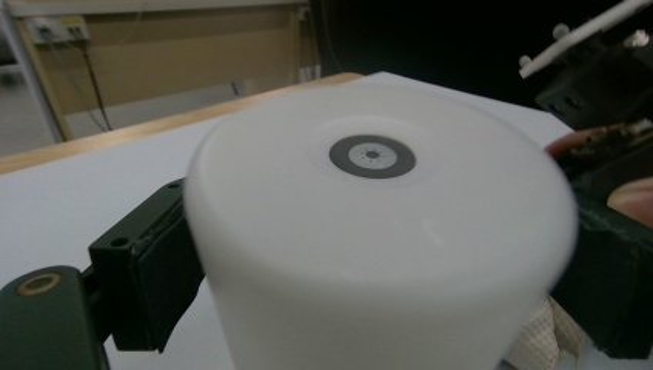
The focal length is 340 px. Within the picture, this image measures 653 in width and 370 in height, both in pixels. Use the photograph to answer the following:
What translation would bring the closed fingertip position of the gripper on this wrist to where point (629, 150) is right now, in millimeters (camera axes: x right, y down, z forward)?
(109, -16, 19)

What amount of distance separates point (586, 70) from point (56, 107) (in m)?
1.612

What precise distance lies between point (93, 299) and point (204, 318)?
12.8 cm

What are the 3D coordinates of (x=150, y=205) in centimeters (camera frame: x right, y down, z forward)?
(-4.3, 0.5, 8.1)

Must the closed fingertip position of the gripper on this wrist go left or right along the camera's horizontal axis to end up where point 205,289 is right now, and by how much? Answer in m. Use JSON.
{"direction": "left", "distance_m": 0.081}

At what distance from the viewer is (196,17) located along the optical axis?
4.839ft

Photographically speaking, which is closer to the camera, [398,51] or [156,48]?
[398,51]

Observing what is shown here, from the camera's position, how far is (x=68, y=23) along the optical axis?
118.0cm

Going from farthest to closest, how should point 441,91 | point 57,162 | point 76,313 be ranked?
point 441,91 → point 57,162 → point 76,313

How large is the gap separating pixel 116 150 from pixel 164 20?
4.339 feet

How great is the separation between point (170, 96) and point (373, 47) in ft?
3.222

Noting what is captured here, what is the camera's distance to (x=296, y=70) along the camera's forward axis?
2.017 m

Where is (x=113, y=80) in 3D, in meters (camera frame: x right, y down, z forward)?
(-0.870, -0.426, 1.353)

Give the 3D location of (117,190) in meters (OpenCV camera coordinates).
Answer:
(-0.175, 0.004, 0.279)

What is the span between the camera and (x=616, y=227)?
67 mm

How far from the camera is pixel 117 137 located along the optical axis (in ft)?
1.321

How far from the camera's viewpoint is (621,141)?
0.140 m

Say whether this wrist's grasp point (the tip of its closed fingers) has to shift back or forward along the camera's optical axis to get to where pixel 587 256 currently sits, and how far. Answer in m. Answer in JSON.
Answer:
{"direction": "back", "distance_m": 0.040}

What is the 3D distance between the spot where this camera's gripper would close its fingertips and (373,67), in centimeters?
123.8

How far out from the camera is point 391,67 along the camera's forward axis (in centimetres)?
117.8

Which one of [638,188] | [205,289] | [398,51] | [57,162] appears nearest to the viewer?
[638,188]

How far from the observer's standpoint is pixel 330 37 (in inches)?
56.26

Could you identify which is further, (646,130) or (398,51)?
(398,51)

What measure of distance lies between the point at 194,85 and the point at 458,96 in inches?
56.69

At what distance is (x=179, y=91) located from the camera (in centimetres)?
157.3

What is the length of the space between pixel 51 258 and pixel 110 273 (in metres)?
0.202
